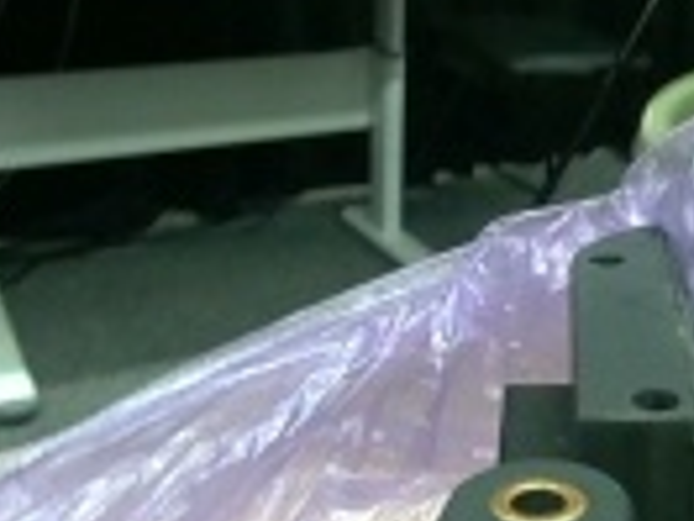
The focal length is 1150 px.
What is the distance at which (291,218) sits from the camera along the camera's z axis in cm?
244.0

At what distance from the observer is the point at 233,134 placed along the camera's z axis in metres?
2.133

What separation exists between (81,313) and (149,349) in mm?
177

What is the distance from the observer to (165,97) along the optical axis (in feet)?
6.797

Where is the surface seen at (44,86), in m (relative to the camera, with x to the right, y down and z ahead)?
(-0.469, -0.276, 1.989)

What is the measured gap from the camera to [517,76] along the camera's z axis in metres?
2.027

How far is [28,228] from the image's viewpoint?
222.6cm

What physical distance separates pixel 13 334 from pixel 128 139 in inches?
14.59

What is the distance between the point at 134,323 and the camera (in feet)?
6.617

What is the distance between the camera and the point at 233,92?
2126 millimetres

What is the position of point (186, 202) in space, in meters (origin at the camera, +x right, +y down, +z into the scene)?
(-0.301, -0.111, 2.378)

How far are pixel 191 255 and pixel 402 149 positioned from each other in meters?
0.469

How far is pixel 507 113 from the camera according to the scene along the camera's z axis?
2521 millimetres

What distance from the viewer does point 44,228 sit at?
2.242 metres

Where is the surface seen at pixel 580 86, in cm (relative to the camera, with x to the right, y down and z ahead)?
(42.5, -31.5, 204.7)
